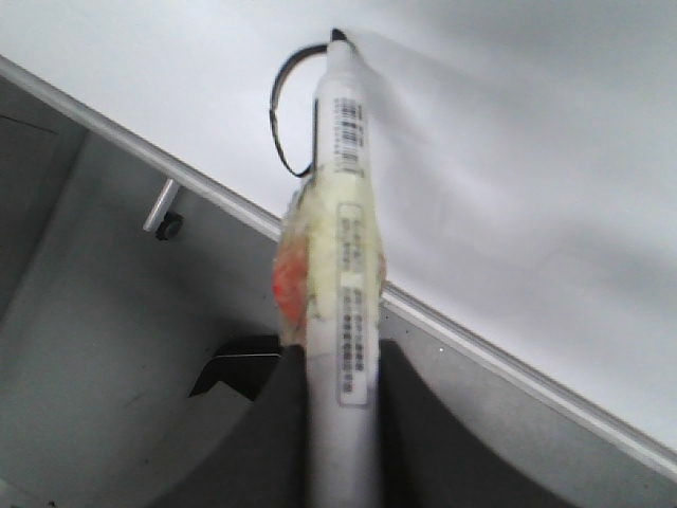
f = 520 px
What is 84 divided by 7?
84 divided by 7 is 12.
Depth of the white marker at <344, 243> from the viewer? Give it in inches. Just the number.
4.3
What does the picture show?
A white marker with a black tip is held over a white surface marked with a curved black line, with a grey floor beyond the surface's edge.
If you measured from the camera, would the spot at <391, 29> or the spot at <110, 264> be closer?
spot at <391, 29>
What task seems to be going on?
A marker seems to be drawing a line on a white surface.
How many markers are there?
Just one.
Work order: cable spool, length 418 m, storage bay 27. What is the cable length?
The cable length is 418 m.
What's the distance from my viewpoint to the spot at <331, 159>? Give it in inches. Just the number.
4.8
